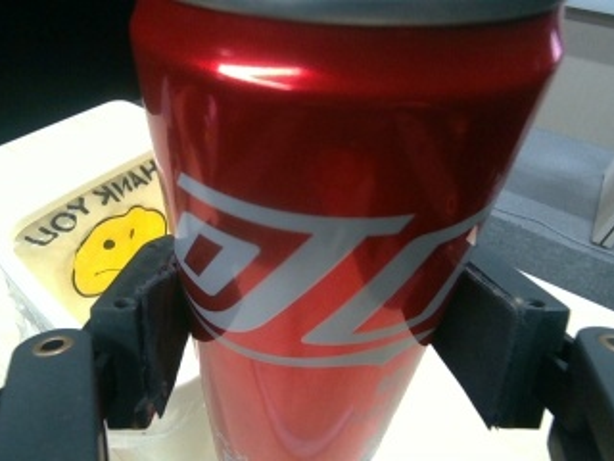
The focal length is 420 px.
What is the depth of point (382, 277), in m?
0.06
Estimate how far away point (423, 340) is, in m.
0.08
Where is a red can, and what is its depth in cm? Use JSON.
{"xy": [340, 114], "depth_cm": 4.7}
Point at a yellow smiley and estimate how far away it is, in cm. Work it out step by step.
Position in the image: (123, 233)
Opposite edges: (73, 283), (151, 209)
Apparent span = √((151 − 73)² + (283 − 209)²) = 108 px
Physical span ≈ 7.6 cm
Depth = focal length × physical span ÷ apparent span = 420 × 7.6 ÷ 108 = 29.6 cm
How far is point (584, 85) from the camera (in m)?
1.24
